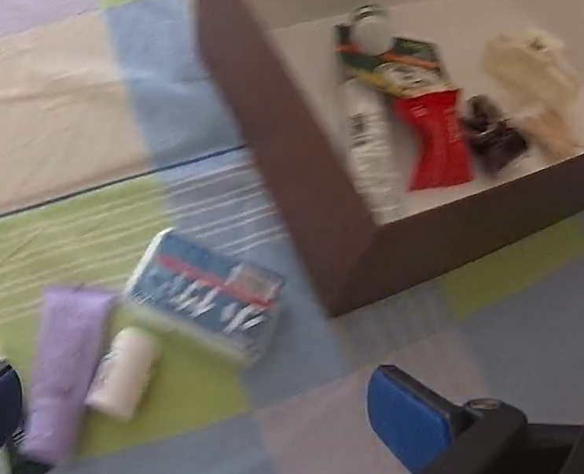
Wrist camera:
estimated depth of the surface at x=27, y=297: 337 millimetres
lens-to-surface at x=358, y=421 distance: 334 millimetres
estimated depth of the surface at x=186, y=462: 308 millimetres
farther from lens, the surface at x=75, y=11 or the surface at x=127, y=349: the surface at x=75, y=11
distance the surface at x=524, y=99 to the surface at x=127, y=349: 377 millimetres
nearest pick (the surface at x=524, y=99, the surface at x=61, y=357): the surface at x=61, y=357
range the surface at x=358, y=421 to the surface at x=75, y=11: 394 millimetres
